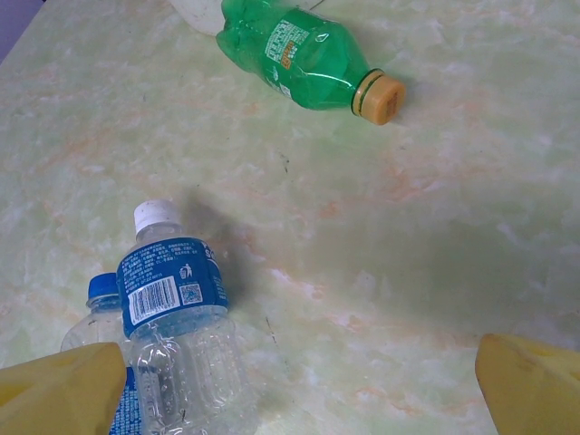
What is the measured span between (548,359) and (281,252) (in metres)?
0.188

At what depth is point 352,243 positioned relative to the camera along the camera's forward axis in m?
0.235

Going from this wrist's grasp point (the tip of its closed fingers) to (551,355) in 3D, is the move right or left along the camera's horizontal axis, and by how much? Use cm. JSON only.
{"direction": "right", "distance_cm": 5.4}

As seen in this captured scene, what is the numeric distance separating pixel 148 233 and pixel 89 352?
0.535 feet

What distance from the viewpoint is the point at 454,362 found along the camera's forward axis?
0.193 metres

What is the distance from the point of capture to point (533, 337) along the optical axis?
18.5cm

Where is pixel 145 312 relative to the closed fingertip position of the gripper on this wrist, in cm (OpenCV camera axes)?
(-8.4, 1.6, 10.3)

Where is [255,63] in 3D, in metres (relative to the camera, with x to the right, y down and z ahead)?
(-0.028, -0.116, 0.266)

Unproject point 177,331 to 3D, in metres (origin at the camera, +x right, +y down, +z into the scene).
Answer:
(-0.063, 0.062, 0.193)

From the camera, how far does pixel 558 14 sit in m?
0.240

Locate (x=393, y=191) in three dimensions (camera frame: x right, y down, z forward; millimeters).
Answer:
(68, -18, 238)

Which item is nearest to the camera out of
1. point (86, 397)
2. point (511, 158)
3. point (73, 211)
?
point (86, 397)

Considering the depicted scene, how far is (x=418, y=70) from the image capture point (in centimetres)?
26.3

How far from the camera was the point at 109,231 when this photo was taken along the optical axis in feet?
1.030

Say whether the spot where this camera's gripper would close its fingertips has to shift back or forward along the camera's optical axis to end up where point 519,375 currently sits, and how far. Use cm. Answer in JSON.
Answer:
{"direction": "back", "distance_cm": 1.7}

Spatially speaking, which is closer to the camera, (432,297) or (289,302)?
(432,297)

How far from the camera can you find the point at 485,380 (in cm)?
8.9

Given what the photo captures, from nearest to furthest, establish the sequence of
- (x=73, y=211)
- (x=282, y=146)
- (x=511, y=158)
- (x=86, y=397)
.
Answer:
(x=86, y=397), (x=511, y=158), (x=282, y=146), (x=73, y=211)

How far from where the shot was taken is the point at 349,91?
0.229 m

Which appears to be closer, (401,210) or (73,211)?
(401,210)

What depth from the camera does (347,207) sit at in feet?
0.805

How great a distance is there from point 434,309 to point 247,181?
163 mm

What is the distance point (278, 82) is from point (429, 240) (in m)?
0.151

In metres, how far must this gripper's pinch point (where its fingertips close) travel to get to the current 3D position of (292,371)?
0.141

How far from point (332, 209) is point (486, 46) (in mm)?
162

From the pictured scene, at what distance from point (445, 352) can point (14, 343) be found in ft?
1.150

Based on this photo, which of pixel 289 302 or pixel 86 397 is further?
pixel 289 302
